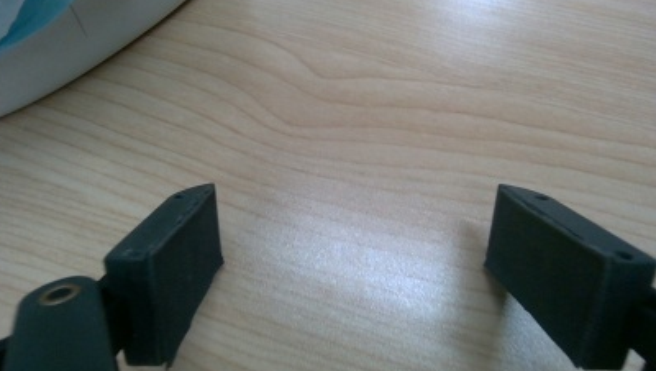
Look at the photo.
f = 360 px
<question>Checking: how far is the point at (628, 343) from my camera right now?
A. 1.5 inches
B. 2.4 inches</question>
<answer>B. 2.4 inches</answer>
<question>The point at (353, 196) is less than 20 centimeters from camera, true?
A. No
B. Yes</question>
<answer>B. Yes</answer>
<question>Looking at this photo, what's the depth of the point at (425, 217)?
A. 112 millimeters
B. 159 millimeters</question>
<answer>A. 112 millimeters</answer>
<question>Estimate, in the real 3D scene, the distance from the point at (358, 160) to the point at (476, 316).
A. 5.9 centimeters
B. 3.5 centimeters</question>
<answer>A. 5.9 centimeters</answer>
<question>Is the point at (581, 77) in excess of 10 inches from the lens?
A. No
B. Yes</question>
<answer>A. No</answer>
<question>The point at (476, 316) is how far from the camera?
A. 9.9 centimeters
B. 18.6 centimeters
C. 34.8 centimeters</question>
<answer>A. 9.9 centimeters</answer>
